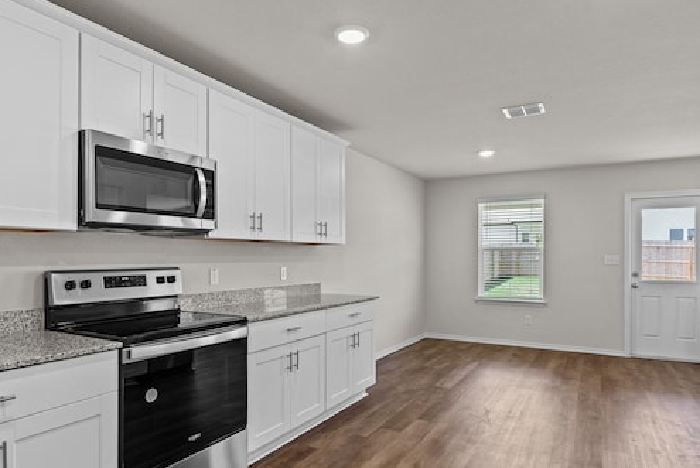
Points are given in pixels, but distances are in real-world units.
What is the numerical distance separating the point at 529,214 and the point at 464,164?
127cm

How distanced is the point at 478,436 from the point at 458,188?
4245mm

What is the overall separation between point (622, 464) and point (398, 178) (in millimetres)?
4140

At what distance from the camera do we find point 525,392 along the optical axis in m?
4.28

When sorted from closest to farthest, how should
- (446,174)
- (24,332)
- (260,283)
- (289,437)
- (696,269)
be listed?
1. (24,332)
2. (289,437)
3. (260,283)
4. (696,269)
5. (446,174)

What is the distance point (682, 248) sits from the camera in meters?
5.55

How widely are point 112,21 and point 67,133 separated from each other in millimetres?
704

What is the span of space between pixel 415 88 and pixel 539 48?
884 mm

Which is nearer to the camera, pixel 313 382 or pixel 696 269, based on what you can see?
pixel 313 382

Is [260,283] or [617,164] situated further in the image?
[617,164]

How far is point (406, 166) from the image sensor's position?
237 inches

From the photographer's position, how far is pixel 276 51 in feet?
9.08

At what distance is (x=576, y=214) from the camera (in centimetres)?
611

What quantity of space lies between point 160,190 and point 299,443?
187 centimetres

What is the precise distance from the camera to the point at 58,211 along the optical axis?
208 cm

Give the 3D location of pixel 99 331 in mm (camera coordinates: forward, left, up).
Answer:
(2263, 1218, -476)

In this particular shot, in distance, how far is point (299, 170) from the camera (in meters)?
3.68

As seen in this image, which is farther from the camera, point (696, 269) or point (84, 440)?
point (696, 269)

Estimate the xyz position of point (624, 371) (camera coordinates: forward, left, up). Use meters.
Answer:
(5.07, -2.99, -1.50)

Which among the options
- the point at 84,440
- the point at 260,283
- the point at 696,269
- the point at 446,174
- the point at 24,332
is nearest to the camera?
the point at 84,440

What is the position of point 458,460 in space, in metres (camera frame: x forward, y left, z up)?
(2.87, -0.68, -1.41)

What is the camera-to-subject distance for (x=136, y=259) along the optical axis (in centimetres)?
280

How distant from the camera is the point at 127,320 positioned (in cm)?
256
